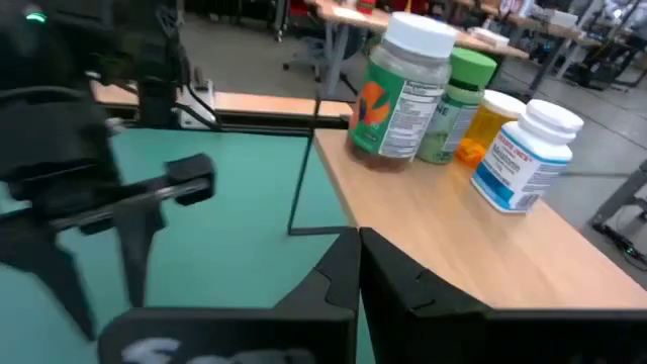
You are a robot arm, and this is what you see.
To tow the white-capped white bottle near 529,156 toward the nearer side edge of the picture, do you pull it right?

yes

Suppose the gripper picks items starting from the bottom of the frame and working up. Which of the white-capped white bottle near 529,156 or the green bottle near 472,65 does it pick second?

the green bottle

